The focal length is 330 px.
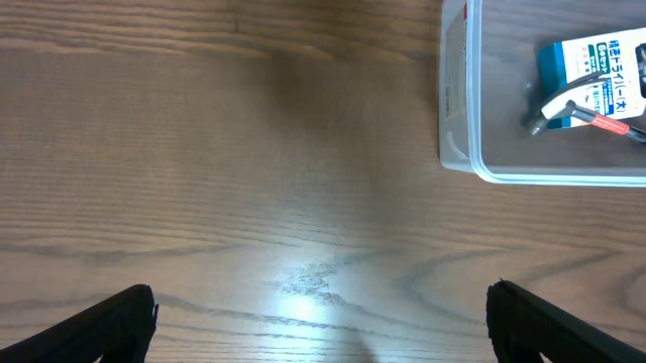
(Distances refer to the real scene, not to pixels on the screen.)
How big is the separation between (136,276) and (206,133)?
0.511 feet

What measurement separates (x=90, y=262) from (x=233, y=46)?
252 millimetres

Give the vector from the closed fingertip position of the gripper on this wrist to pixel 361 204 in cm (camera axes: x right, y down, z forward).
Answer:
(3.5, -1.2, 22.3)

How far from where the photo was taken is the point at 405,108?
31.6 centimetres

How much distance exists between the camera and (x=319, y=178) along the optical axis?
317 mm

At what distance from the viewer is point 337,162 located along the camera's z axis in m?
0.317

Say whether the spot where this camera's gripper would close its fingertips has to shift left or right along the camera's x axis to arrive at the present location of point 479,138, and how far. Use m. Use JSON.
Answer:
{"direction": "right", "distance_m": 0.103}

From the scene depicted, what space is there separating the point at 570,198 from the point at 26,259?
21.09 inches

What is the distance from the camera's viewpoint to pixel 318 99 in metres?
0.316

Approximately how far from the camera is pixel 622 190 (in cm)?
32.0

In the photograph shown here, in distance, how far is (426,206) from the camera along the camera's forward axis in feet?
1.046

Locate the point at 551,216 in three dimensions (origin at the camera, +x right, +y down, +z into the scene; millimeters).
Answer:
(222, 34, 320)

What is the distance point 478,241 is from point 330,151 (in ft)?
0.557

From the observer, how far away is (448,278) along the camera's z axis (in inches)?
12.63

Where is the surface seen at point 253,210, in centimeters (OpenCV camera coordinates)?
(-7.0, 2.7, 31.7)

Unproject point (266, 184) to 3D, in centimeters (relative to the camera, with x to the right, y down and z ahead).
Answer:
(-5.7, 0.2, 31.7)

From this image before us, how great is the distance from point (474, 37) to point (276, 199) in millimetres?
211

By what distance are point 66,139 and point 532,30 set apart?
46.4 centimetres

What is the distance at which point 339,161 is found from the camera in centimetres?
31.7

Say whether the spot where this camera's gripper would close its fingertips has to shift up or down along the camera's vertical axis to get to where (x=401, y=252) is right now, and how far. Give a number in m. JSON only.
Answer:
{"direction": "down", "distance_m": 0.035}

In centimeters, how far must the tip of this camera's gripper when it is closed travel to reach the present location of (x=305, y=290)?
23.6

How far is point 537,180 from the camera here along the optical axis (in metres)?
0.220
